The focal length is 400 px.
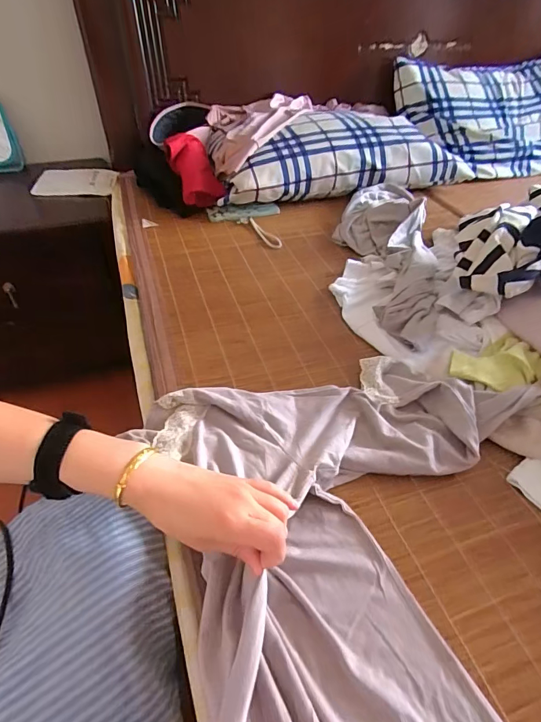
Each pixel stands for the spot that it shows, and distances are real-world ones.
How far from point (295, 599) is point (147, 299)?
520 mm

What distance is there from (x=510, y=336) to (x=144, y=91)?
111.3 centimetres

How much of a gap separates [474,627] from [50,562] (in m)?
0.39

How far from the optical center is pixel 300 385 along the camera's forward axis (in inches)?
22.05

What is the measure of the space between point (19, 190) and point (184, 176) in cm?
49.2

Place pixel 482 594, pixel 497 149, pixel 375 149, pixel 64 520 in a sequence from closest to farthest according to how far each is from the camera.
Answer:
pixel 482 594, pixel 64 520, pixel 375 149, pixel 497 149

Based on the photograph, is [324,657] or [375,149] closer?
[324,657]

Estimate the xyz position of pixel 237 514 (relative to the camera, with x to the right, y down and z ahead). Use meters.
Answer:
(-0.026, 0.119, 0.315)

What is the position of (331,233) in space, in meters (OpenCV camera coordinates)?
(0.132, -0.277, 0.880)

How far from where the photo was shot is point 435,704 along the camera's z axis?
1.033 ft

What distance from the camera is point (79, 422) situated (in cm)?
35.6

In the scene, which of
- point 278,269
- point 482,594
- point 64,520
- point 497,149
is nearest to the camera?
point 482,594

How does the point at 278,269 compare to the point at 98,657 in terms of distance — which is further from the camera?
the point at 278,269

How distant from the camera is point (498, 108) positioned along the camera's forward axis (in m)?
1.17

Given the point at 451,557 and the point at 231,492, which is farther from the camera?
the point at 451,557

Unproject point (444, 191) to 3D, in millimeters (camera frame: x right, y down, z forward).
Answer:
(458, -446, 1064)

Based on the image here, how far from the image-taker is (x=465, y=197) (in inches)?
43.12

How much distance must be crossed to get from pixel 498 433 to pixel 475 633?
0.23 metres

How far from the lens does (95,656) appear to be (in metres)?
0.33

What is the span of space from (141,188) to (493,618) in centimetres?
101.5

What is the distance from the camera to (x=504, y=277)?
0.57 metres

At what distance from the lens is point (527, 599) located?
1.222 feet

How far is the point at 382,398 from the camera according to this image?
20.79 inches
